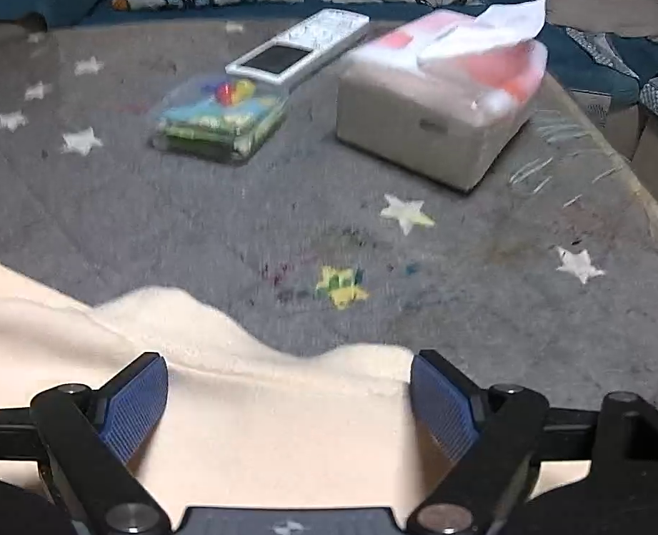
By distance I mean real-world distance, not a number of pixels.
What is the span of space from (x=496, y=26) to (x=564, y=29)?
1.60 metres

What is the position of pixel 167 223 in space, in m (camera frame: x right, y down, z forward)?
(-0.075, -0.020, 0.239)

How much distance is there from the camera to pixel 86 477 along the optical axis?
0.06 meters

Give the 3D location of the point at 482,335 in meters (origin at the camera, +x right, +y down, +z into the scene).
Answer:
(0.060, 0.027, 0.202)

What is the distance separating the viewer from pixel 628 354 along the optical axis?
196mm

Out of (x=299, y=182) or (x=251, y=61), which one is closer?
(x=299, y=182)

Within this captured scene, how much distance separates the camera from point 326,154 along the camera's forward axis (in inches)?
11.26

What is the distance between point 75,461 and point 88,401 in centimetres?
3.0

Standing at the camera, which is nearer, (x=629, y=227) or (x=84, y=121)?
(x=629, y=227)

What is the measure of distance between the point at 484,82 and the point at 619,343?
140 millimetres

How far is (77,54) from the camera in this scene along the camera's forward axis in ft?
1.27

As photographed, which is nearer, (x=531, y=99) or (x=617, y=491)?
(x=617, y=491)

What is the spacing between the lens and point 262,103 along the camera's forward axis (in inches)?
11.54

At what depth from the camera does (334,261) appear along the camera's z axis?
0.23 meters

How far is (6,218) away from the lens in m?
0.23

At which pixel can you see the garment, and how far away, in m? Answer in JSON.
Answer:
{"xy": [38, 333], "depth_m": 0.157}

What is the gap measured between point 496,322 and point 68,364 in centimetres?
16.0

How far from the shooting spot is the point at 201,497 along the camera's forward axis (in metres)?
0.13
